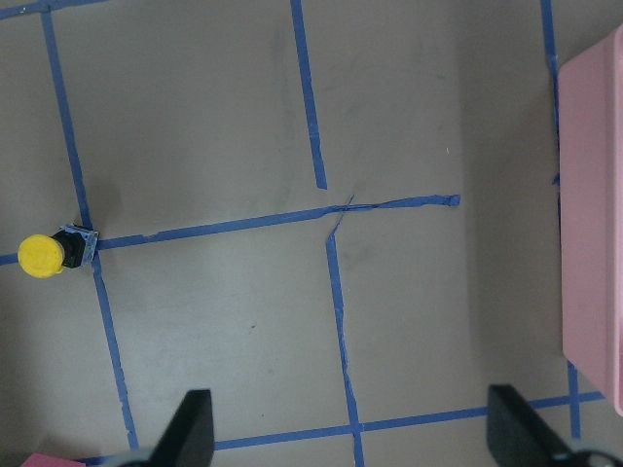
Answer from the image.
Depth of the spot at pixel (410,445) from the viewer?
Maybe 49.0 cm.
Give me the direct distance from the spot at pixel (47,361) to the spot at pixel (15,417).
approx 7.8 cm
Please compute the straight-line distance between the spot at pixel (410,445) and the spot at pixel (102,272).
It's about 37.5 cm.
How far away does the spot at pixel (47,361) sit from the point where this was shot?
It's about 48.3 cm away.
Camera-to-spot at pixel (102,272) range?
Depth: 46.9 cm.
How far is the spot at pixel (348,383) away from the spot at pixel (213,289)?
About 17.4 cm apart.
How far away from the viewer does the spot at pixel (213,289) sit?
46.9 cm.
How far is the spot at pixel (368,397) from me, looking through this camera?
Looks like 48.3 cm.
